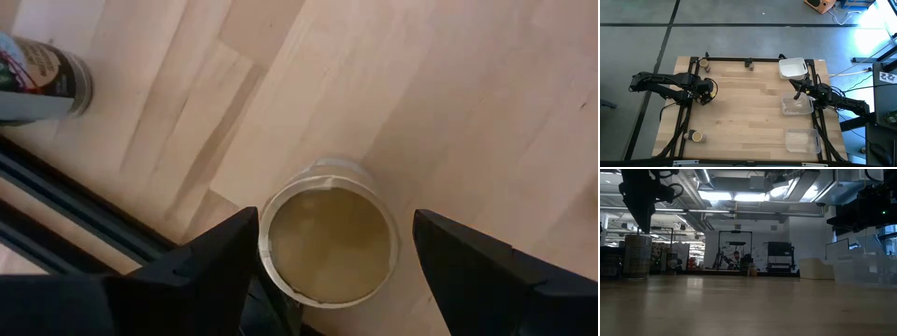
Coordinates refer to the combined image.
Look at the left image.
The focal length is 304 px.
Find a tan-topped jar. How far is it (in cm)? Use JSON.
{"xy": [328, 245], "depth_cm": 12.1}
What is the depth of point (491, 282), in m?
0.067
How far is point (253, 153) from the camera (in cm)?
23.7
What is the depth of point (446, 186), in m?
0.220
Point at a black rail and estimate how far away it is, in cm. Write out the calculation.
Position in the image: (65, 201)
Edges: (70, 219), (88, 191)
Apparent size = sqrt((88 - 70)**2 + (219 - 191)**2) = 33 px
Actual size ~ 2.6 cm
Distance from the camera = focal length * actual size / apparent size = 304 * 2.6 / 33 = 24.0 cm
